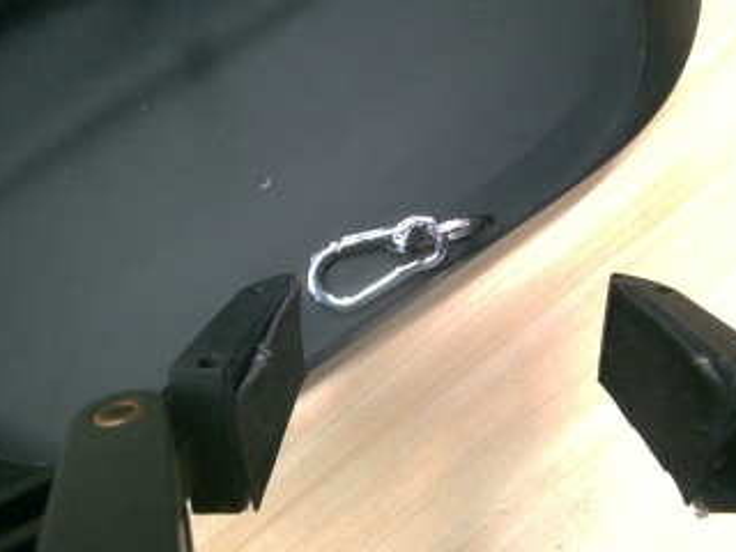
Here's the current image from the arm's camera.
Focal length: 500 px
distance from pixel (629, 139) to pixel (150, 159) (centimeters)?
15.7 cm
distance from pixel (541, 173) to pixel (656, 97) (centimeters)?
4.4 cm
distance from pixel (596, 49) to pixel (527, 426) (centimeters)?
14.0 cm
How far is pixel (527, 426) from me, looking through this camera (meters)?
0.168 m
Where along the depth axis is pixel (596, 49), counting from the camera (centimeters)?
17.9 cm
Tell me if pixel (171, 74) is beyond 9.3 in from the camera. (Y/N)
N
